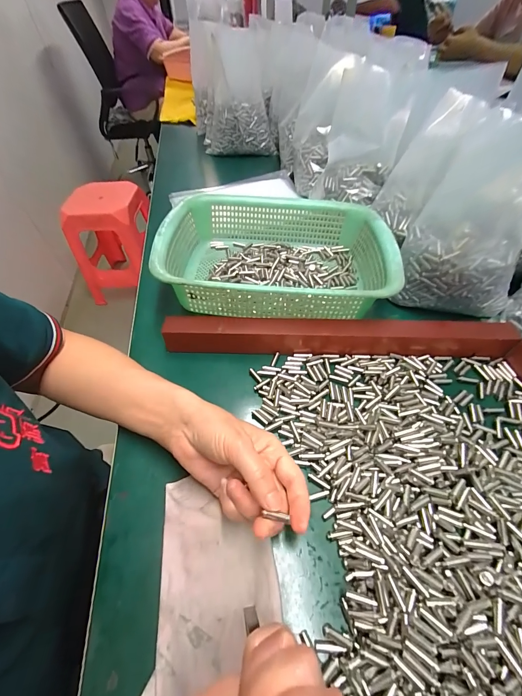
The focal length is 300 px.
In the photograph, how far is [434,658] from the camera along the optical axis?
189 mm

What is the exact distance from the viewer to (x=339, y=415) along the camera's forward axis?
1.023 feet

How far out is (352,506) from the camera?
0.831 ft

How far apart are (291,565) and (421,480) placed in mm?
131

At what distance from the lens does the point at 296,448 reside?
0.29 metres

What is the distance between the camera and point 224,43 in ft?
2.32

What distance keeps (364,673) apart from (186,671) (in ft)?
0.37

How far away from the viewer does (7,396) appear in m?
0.22

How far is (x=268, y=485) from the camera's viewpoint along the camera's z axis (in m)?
0.21

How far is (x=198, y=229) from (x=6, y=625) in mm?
457

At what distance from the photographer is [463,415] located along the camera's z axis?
311mm

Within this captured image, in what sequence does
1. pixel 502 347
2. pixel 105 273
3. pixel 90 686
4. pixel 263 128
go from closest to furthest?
pixel 90 686 → pixel 502 347 → pixel 263 128 → pixel 105 273

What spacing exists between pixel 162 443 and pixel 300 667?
16.9cm

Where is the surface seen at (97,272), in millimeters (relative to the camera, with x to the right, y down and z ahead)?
(-763, -356, 1361)

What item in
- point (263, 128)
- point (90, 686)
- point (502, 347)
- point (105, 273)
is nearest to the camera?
point (90, 686)

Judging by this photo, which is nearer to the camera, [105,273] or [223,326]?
[223,326]

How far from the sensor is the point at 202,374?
356 mm

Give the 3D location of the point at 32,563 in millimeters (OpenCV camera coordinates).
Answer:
(-134, 125, 174)

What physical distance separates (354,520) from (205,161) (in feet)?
2.83

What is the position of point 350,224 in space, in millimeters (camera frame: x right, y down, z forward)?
(137, -193, 459)

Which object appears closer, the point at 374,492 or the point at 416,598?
the point at 416,598

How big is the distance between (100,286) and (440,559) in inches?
60.86
